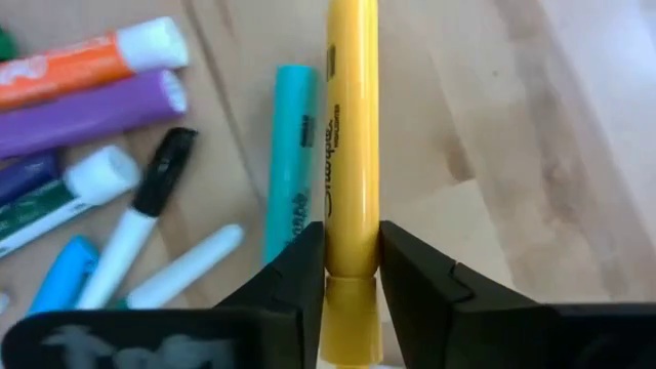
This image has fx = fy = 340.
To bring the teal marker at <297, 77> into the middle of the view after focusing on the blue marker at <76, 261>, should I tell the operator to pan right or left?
Right
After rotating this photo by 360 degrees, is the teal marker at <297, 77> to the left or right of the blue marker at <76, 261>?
Right
